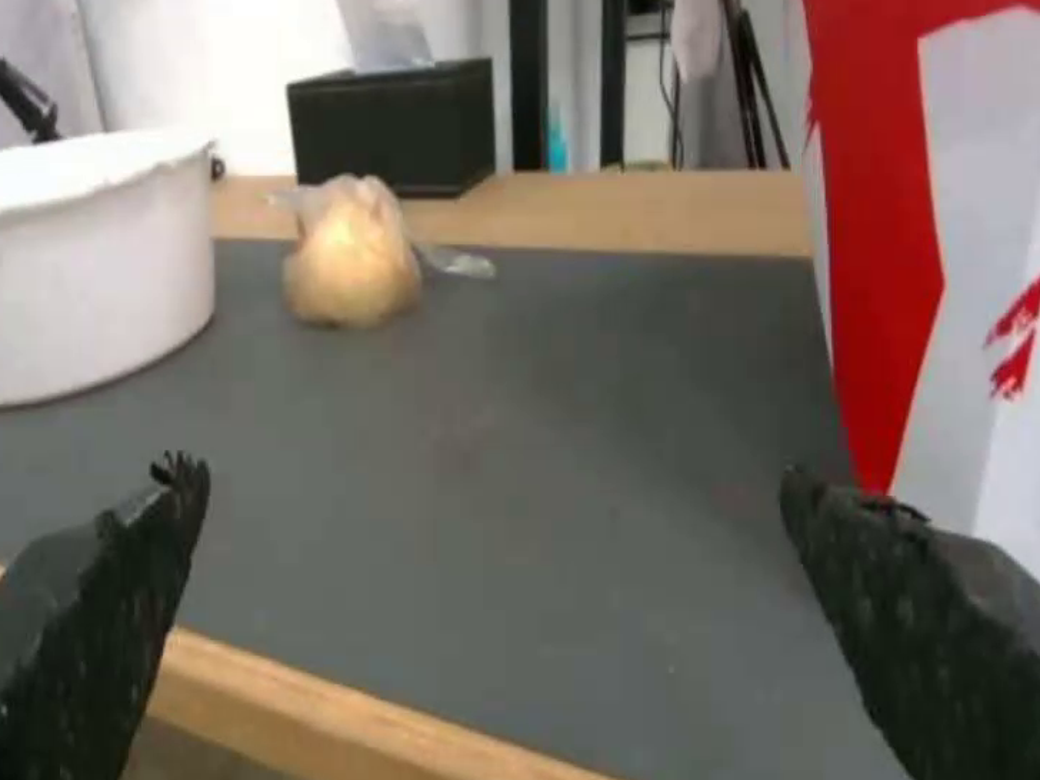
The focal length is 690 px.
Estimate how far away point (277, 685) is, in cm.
23.6
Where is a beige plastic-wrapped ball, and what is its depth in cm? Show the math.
Position in the image: (353, 275)
Edges: (296, 251), (412, 251)
Span in pixels = 412 − 296 = 116 px
Real span ≈ 7.7 cm
Depth = focal length × real span / span in pixels = 690 × 7.7 / 116 = 45.8 cm
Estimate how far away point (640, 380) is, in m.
0.365
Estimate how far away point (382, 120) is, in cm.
73.7
